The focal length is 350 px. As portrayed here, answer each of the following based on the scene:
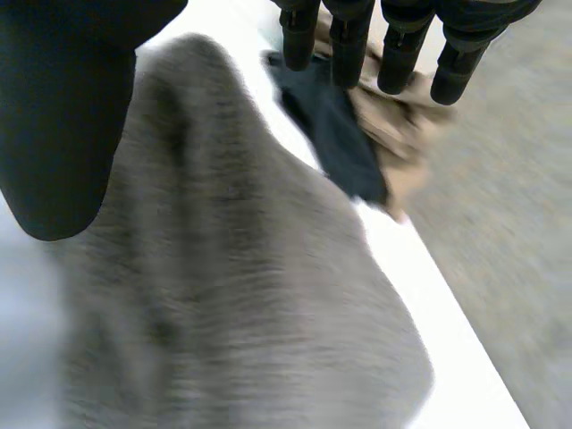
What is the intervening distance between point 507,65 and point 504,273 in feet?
1.477

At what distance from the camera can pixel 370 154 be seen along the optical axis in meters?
0.475

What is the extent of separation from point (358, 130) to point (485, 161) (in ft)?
1.285

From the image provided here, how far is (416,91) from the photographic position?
1.408 ft

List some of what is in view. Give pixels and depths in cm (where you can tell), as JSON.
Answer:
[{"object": "dark garment", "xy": [339, 134], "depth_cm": 46.3}, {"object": "towel", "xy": [242, 296]}]

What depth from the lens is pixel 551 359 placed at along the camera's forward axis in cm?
53.8

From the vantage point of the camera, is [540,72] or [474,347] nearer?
[474,347]

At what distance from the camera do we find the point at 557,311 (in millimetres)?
553

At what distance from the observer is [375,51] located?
1.665 feet

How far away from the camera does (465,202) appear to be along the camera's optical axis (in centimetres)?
70.7

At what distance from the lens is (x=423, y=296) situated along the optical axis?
1.606 ft

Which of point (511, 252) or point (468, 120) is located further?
point (468, 120)

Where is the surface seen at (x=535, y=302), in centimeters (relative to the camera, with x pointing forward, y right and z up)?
(57.4, 41.7, -15.0)

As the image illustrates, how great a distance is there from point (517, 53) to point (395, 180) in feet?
1.597

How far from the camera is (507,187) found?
2.175 ft

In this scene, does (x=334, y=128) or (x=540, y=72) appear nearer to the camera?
(x=334, y=128)

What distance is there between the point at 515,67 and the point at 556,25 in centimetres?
10.1

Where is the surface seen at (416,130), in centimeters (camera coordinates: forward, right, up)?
(47.3, 17.9, 10.9)
